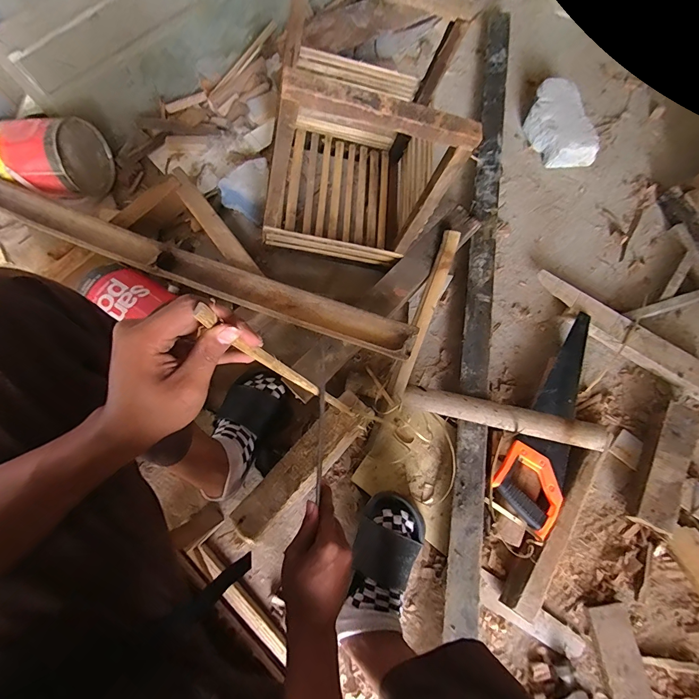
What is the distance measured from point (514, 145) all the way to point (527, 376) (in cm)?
58.2

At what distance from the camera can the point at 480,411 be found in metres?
0.68

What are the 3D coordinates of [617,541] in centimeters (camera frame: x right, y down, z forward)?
(50.1, 35.9, 68.6)

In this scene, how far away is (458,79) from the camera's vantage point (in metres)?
0.97

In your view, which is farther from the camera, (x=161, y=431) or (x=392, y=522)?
(x=392, y=522)

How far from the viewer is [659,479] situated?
2.192 ft

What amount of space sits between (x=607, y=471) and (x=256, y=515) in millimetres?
673

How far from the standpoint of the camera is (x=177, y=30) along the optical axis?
877 millimetres

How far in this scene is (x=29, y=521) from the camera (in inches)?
10.66

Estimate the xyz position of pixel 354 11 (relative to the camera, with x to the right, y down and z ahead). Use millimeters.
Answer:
(13, -885, 961)

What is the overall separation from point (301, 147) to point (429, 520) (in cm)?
82.0

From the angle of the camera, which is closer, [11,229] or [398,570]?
[398,570]

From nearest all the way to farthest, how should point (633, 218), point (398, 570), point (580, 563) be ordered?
point (398, 570), point (580, 563), point (633, 218)

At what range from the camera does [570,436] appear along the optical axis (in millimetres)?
630

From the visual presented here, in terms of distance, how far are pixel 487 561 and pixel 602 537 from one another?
0.22 metres

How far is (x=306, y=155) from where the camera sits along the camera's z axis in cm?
82.5

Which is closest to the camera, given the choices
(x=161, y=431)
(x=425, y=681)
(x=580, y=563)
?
(x=161, y=431)

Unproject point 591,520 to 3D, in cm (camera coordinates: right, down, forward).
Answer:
(46.3, 32.8, 70.2)

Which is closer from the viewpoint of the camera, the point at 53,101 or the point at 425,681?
the point at 425,681

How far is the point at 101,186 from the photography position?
862 mm

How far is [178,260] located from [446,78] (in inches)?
33.48

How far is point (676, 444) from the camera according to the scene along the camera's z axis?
2.269 ft

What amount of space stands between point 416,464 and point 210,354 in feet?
1.79
